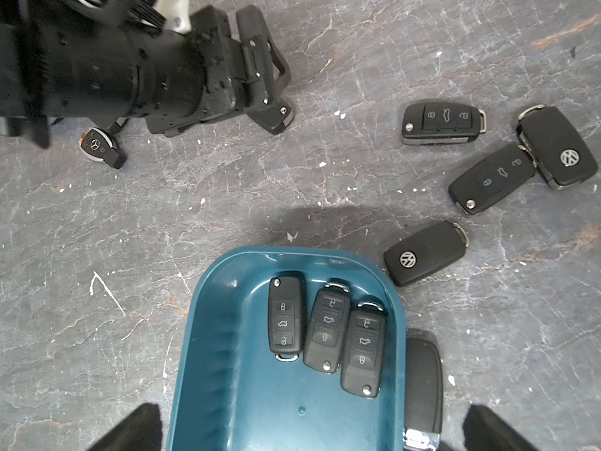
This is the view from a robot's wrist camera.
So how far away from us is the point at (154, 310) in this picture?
~34.1 centimetres
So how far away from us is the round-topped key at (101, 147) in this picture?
~39.9 centimetres
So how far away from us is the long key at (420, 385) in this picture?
~23.1 centimetres
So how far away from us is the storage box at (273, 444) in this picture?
~26.6 centimetres
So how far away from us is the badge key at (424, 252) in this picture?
~25.4 centimetres
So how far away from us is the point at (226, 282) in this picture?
~27.4 centimetres
